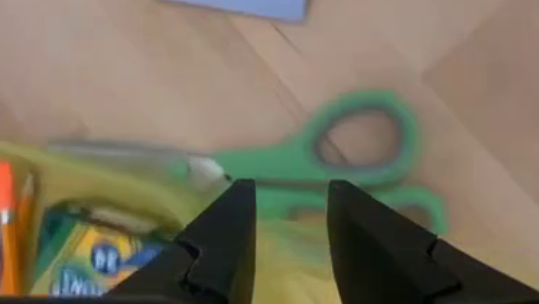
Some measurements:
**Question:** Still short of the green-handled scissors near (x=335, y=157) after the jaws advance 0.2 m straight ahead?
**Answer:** No.

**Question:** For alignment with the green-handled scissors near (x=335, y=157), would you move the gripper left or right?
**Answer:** Right.

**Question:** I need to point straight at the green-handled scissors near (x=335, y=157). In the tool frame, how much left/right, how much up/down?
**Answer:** 0.026 m right / 0.032 m down.

